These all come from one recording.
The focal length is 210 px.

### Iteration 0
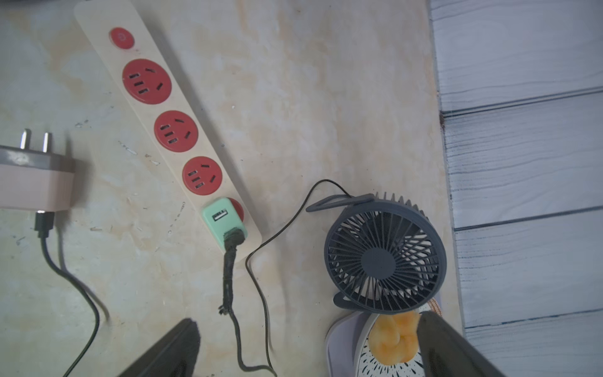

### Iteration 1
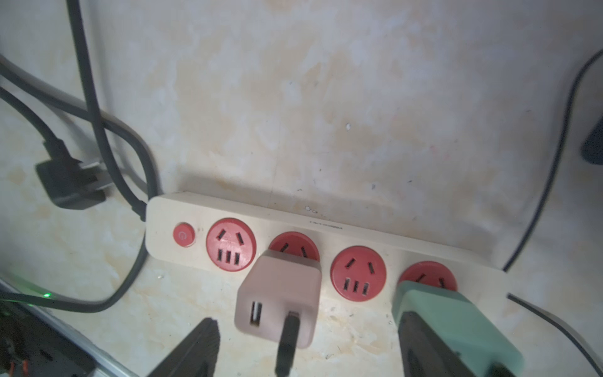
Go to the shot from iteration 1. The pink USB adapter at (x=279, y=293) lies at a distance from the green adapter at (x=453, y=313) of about 93mm.
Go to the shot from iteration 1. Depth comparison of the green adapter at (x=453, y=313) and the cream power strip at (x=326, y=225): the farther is the cream power strip.
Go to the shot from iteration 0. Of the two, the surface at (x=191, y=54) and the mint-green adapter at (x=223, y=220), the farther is the surface at (x=191, y=54).
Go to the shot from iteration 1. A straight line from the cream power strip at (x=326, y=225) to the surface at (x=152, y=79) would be 168mm long.
